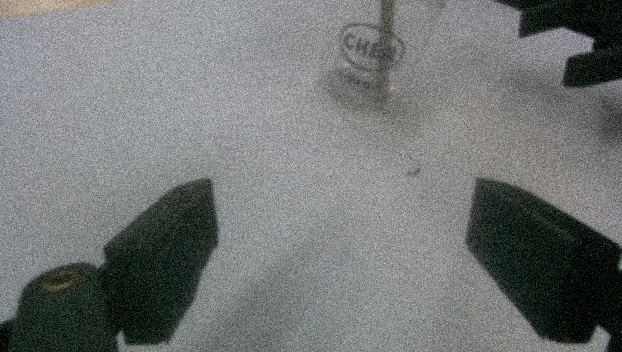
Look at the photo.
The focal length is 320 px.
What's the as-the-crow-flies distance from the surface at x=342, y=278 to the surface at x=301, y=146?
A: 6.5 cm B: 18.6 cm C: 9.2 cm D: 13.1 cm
C

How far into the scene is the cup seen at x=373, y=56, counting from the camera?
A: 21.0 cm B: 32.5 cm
A

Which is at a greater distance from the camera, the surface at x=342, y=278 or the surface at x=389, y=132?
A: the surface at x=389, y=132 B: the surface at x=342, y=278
A

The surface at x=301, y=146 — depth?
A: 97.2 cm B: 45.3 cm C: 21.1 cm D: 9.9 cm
C

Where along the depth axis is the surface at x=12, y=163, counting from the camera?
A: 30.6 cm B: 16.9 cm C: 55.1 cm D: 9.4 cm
B

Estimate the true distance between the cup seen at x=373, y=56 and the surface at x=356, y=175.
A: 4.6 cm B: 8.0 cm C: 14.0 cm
B

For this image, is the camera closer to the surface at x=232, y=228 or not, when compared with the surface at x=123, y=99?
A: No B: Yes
B

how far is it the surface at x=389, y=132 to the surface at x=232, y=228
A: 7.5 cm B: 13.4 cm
B

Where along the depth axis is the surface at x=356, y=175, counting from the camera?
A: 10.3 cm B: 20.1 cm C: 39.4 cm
B

